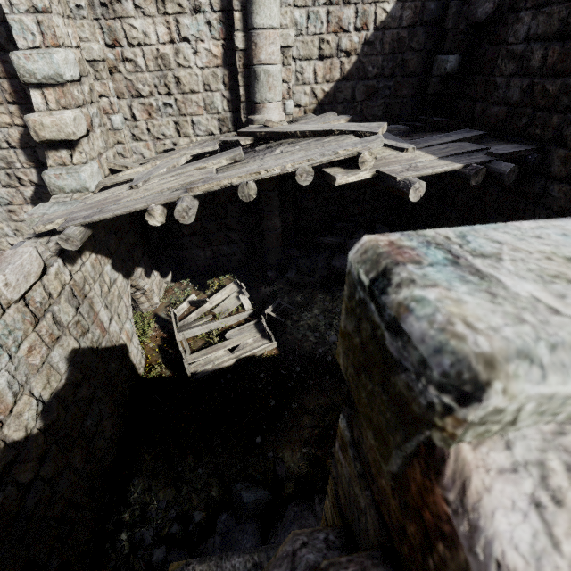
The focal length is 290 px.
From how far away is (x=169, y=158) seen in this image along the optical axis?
6.26 metres

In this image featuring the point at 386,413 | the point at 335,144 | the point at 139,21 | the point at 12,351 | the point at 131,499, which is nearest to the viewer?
the point at 386,413

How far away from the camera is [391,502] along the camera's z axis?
1.41 feet

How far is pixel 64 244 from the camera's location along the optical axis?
4.30 metres

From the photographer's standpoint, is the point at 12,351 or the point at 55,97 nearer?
the point at 12,351

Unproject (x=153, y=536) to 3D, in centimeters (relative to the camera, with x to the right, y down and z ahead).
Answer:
(-230, 440, 500)

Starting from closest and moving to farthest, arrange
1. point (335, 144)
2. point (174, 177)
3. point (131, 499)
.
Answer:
1. point (335, 144)
2. point (174, 177)
3. point (131, 499)

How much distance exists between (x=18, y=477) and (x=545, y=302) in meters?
5.38

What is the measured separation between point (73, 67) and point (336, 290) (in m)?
7.93

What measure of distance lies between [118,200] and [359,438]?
5494 mm

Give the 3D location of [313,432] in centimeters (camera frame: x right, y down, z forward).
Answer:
(59, 307, 596)

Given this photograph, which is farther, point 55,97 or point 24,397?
point 55,97

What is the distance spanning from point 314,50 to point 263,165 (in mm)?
4606

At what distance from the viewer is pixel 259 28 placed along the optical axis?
241 inches

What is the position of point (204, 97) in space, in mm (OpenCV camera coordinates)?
(-2032, -4725, 7184)

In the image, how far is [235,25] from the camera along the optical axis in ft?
20.5

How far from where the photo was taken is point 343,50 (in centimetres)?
700

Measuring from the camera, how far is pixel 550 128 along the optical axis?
16.1ft

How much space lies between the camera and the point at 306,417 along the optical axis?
20.4ft

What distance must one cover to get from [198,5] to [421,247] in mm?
8624

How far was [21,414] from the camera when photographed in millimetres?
3705

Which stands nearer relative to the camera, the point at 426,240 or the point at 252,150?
the point at 426,240

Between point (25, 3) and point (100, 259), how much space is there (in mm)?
4591
